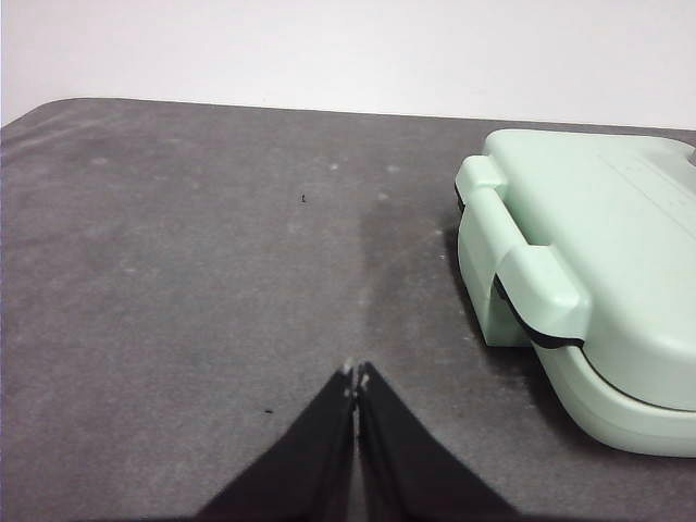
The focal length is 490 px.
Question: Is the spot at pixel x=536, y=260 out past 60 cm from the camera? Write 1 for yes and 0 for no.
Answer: 0

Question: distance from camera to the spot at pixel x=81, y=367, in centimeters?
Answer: 27.2

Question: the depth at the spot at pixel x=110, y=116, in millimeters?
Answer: 612

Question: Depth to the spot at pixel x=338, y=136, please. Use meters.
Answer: 0.604

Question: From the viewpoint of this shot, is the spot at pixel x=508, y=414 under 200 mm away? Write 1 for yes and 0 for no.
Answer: 0

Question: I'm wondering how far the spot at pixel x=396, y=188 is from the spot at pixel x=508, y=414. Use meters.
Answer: 0.277

